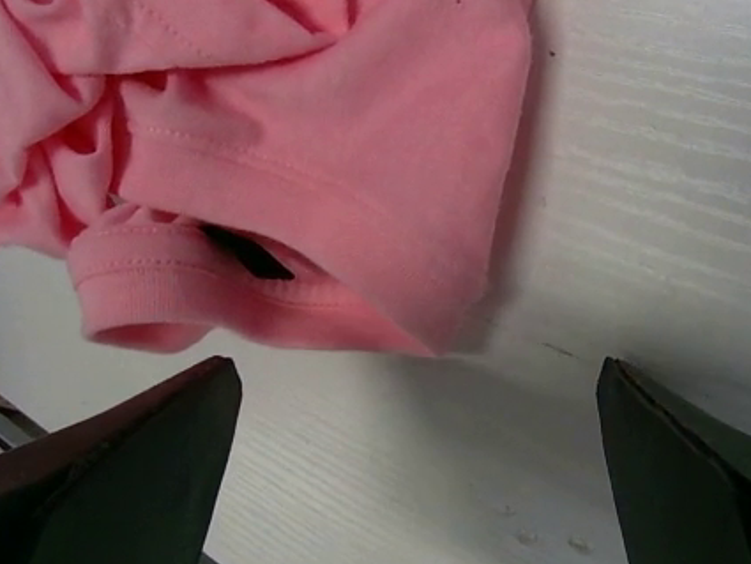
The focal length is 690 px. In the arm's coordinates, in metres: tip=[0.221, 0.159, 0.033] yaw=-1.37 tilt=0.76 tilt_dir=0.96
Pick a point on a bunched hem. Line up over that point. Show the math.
Bunched hem: at (165, 287)
Going straight down, the gripper lands at: (475, 337)
Offset right in the image ≈ -0.055 m
Offset up in the image ≈ 0.015 m
Image right, in the arm's axes = (cos(yaw), sin(yaw)) = (cos(-1.37), sin(-1.37)) = (0.199, -0.980)
Image up, in the arm's axes = (-sin(yaw), cos(yaw)) = (0.980, 0.199)
Move = offset right * image right + offset up * image up = -0.055 * (0.199, -0.980) + 0.015 * (0.980, 0.199) = (0.004, 0.057) m
New position = tip + move = (0.221, 0.159) + (0.004, 0.057) = (0.225, 0.216) m
Distance to move = sqrt(0.004^2 + 0.057^2) = 0.057 m
Already lined up (within 0.02 m)? 0.057 >= 0.02, so no
